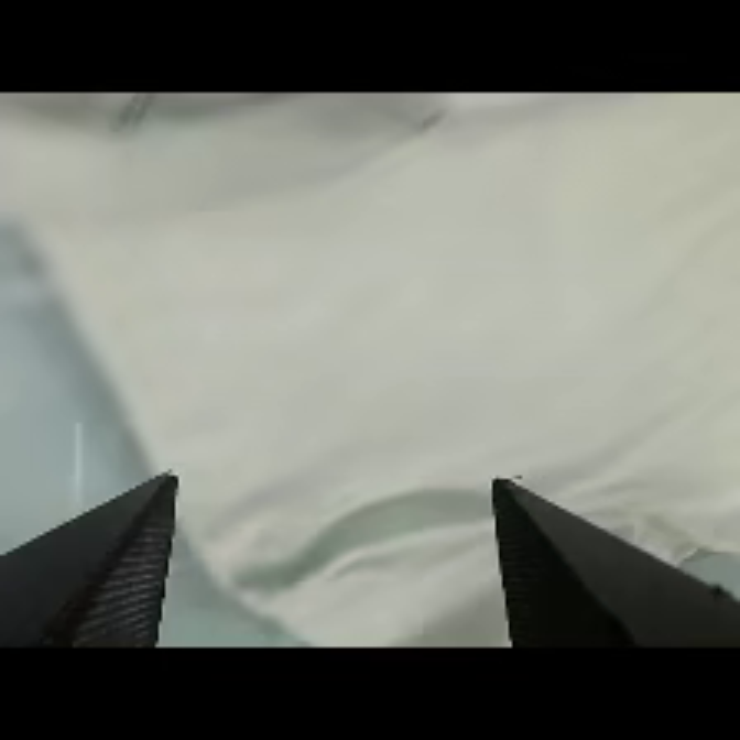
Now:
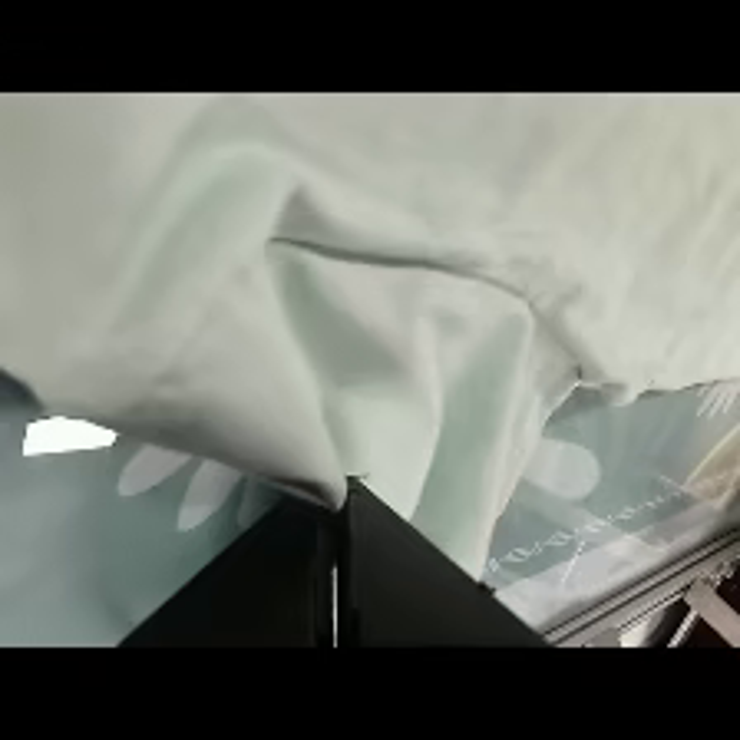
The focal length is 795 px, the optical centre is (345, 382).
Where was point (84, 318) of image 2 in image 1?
[334, 556]
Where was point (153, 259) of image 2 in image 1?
[368, 530]
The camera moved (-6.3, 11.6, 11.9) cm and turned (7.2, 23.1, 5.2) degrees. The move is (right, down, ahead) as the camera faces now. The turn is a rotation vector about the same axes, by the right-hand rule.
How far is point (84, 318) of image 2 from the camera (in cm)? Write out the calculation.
In image 1: (334, 556)
Lens distortion: small
Corrected for the turn = (334, 556) rotated by (-7.2, -23.1, -5.2) degrees = (9, 703)
Parallax in y = 703 − 318 = 385 px
Pixels from centre = 703 − 382 = 321 px
Depth = (focal length × move down − pixels from centre × move ahead) / parallax = (795 × 11.6 − 321 × 11.9) / 385 = (9222 − 3819.9) / 385 = 5402.1 / 385 = 14.0 cm
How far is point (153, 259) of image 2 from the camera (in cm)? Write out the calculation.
In image 1: (368, 530)
Lens distortion: small
Corrected for the turn = (368, 530) rotated by (-7.2, -23.1, -5.2) degrees = (48, 665)
Parallax in y = 665 − 259 = 406 px
Pixels from centre = 665 − 382 = 283 px
Depth = (focal length × move down − pixels from centre × move ahead) / parallax = (795 × 11.6 − 283 × 11.9) / 406 = (9222 − 3367.7) / 406 = 5854.3 / 406 = 14.4 cm
